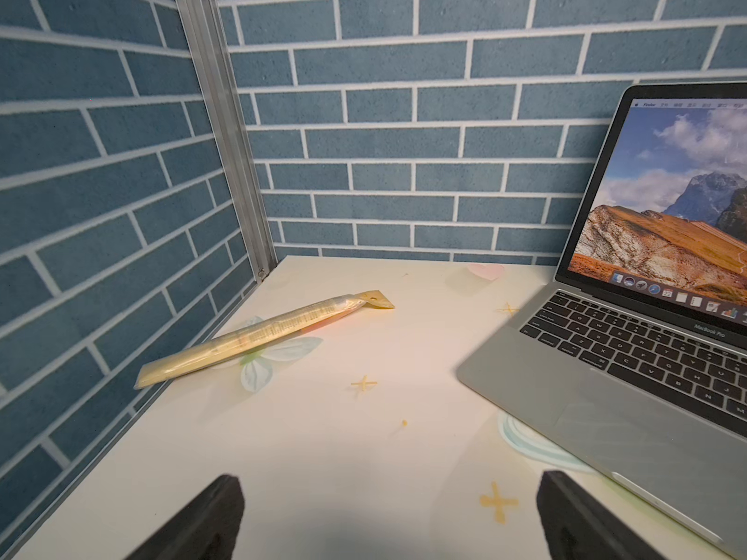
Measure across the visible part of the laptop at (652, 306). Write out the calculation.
Real span: about 35.6 cm
Edge pixels: (652, 85), (652, 504)
Span in the image = 504 - 85 = 419 px
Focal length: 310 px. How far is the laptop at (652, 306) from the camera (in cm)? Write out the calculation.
Depth = focal length * real span / span in the image = 310 * 35.6 / 419 = 26.3 cm
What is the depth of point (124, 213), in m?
0.309
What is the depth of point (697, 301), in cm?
31.8
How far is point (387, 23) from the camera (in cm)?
36.0
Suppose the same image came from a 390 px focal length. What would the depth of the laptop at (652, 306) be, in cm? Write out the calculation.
Depth = focal length * real span / span in the image = 390 * 35.6 / 419 = 33.1 cm
